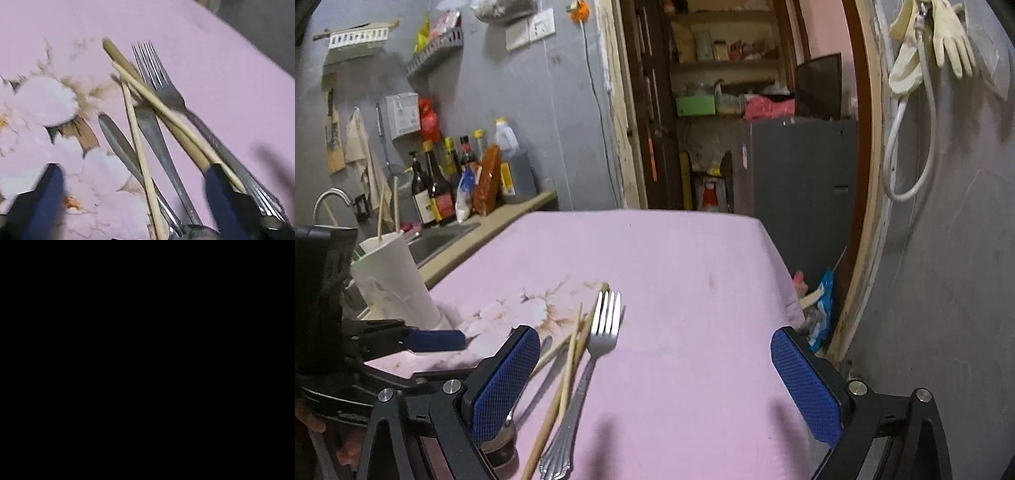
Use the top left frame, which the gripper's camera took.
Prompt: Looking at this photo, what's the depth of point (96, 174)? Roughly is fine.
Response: 159 mm

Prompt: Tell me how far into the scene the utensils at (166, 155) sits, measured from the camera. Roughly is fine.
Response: 181 mm

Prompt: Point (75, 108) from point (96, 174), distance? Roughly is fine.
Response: 55 mm

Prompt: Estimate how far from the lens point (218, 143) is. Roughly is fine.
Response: 189 mm

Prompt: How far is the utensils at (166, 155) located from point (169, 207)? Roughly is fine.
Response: 38 mm

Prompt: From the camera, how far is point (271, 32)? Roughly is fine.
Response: 830 mm

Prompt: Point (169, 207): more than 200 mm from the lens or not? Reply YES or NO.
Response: NO

